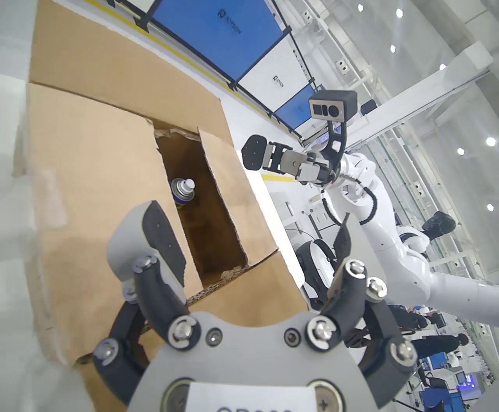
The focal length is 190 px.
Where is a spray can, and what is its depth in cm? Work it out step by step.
Pixel: (182, 190)
Opposite edges: (182, 178), (182, 205)
Apparent span = 205 - 178 = 27 px
True span: about 4.4 cm
Distance = focal length * true span / apparent span = 190 * 4.4 / 27 = 31.0 cm
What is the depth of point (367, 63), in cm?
493.2
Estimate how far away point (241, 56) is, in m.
2.404
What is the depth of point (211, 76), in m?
2.363
